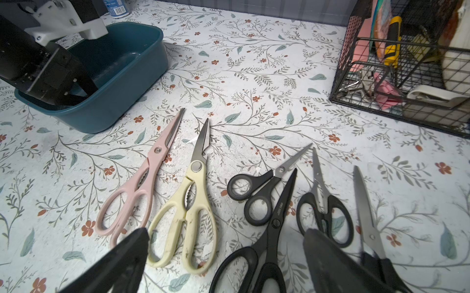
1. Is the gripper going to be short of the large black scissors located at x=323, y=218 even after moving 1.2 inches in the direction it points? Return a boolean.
True
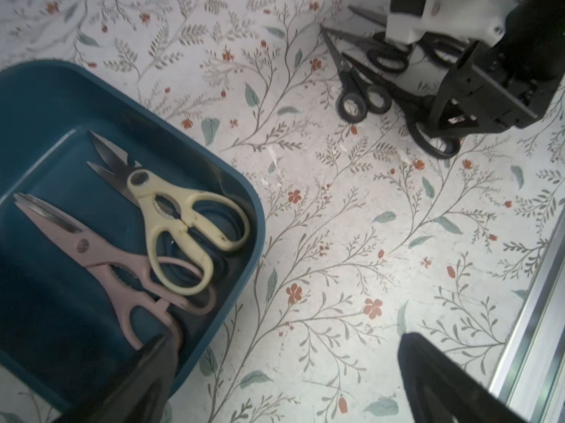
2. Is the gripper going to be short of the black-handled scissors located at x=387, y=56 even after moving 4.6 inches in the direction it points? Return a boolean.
True
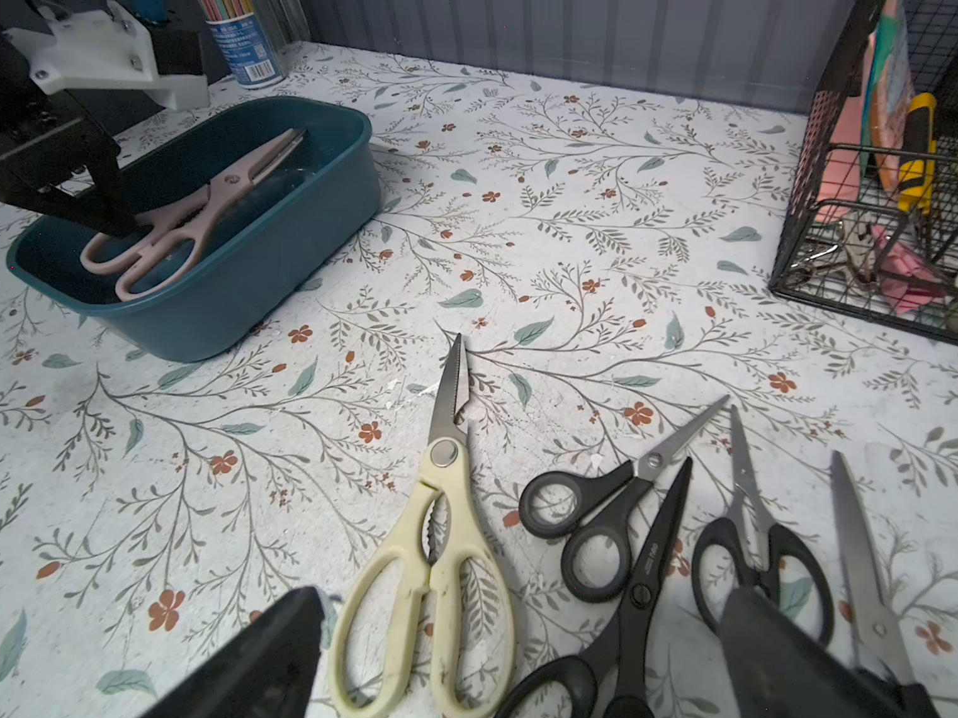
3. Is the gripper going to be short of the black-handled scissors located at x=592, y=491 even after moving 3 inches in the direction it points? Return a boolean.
True
